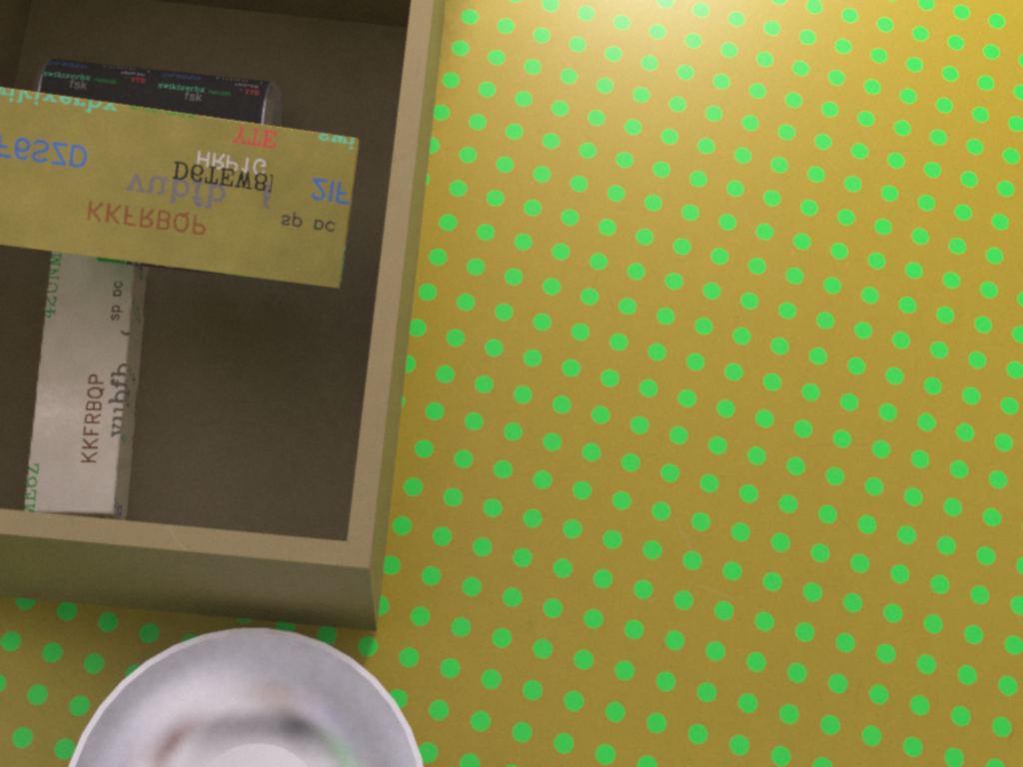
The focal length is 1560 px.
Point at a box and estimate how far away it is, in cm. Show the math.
Position in the image: (87, 388)
Endpoints: (38, 381), (137, 390)
Apparent span = √((137 - 38)² + (390 - 381)²) = 99 px
Physical span ≈ 5.2 cm
Depth = focal length · physical span / apparent span = 1560 · 5.2 / 99 = 81.9 cm
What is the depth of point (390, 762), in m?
0.794
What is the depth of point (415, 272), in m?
0.889
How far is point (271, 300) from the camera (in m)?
0.894
